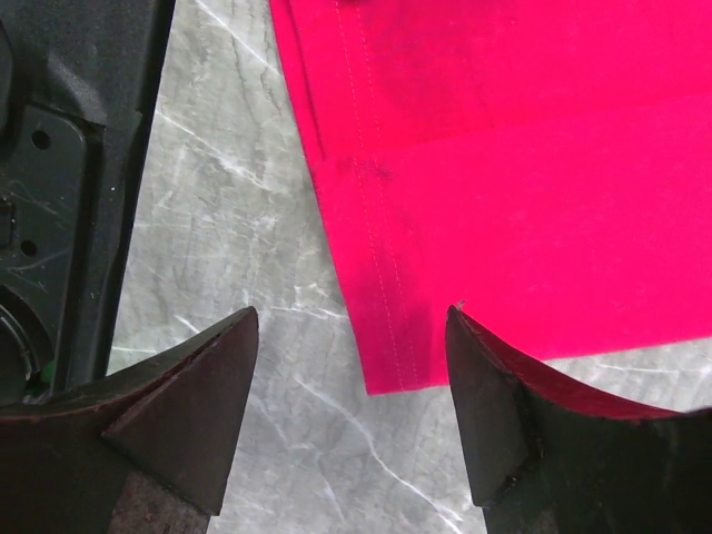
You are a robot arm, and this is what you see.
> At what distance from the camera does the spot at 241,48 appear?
~146 mm
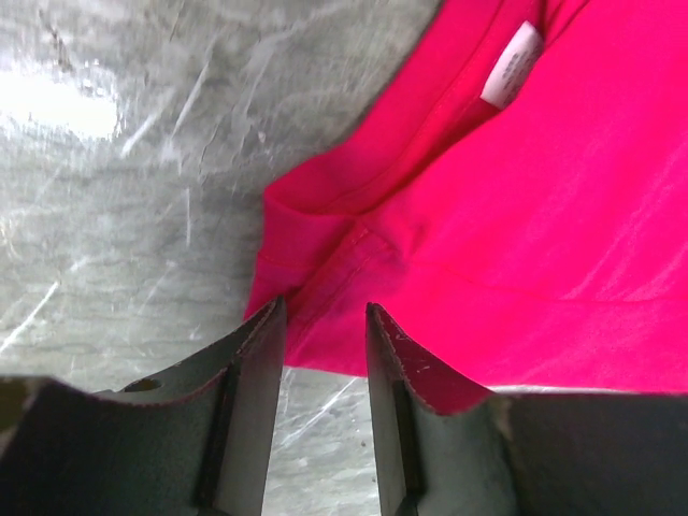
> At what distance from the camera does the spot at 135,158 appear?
~119 mm
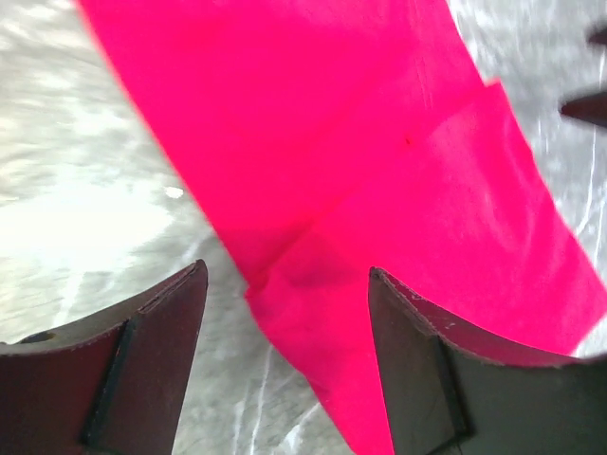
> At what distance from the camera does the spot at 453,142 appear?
~291 mm
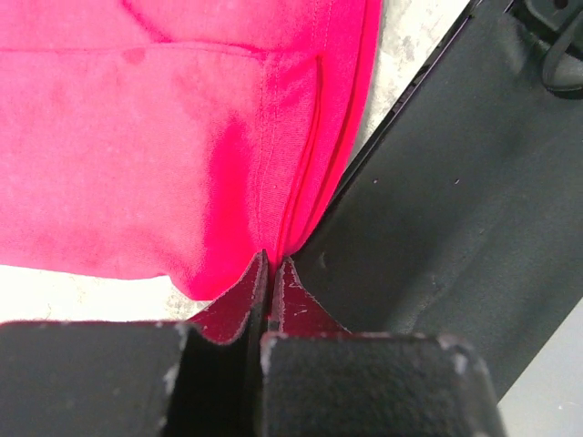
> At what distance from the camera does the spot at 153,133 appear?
~159 mm
